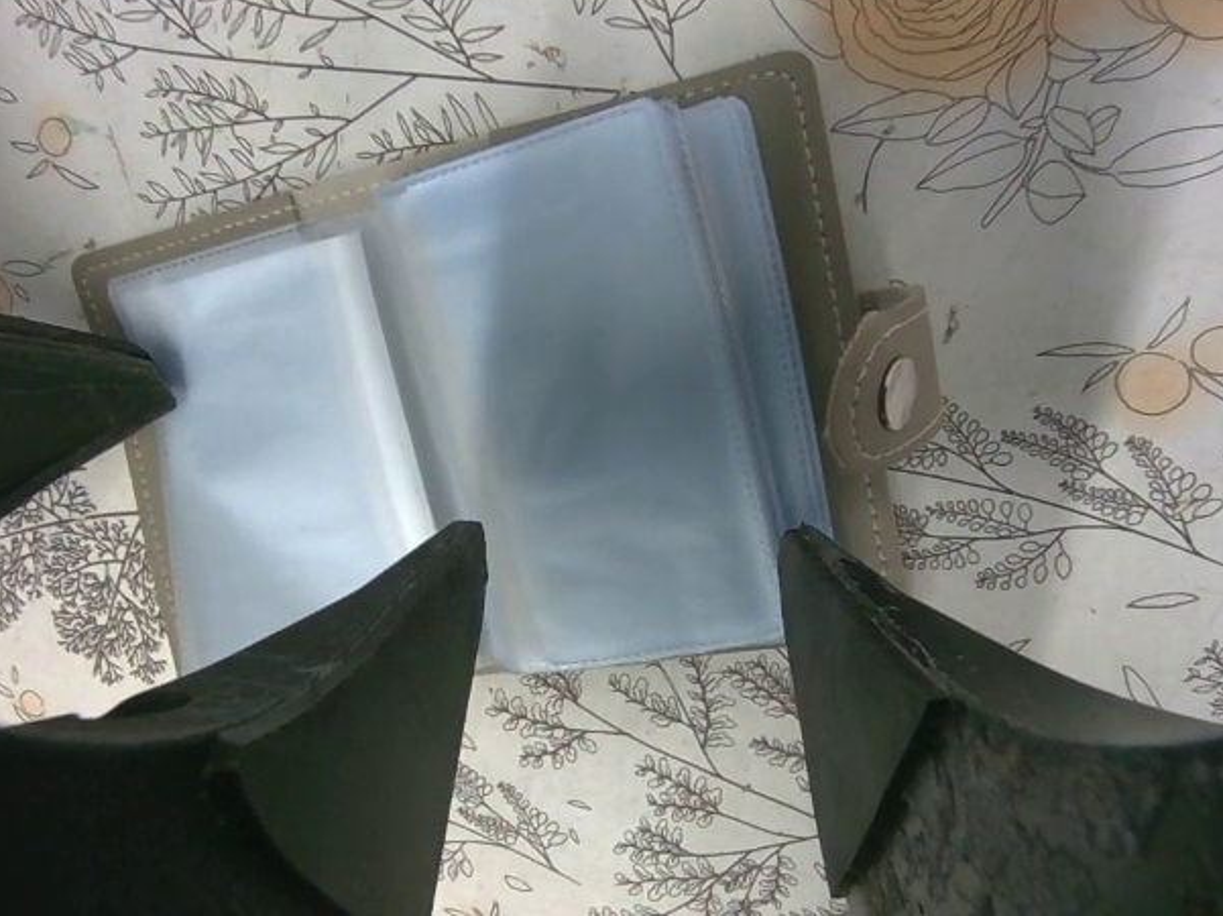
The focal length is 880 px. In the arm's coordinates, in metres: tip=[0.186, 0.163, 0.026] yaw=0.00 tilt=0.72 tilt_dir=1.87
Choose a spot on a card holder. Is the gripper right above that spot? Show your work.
Card holder: pixel (580, 320)
Where the gripper would land: (645, 527)
Gap right in the picture: about -0.011 m
Gap up in the picture: about 0.037 m
Picture right, in the arm's axes = (cos(yaw), sin(yaw)) = (cos(0.00), sin(0.00)) = (1.000, 0.000)
Picture up, in the arm's axes = (-sin(yaw), cos(yaw)) = (0.000, 1.000)
Move = gap right * picture right + gap up * picture up = -0.011 * (1.000, 0.000) + 0.037 * (0.000, 1.000) = (-0.011, 0.037) m
Goal = tip + move = (0.186, 0.163) + (-0.011, 0.037) = (0.175, 0.200) m
Length of the move = sqrt((-0.011)^2 + 0.037^2) = 0.039 m
Lined up (within 0.02 m)? 0.039 >= 0.02, so no
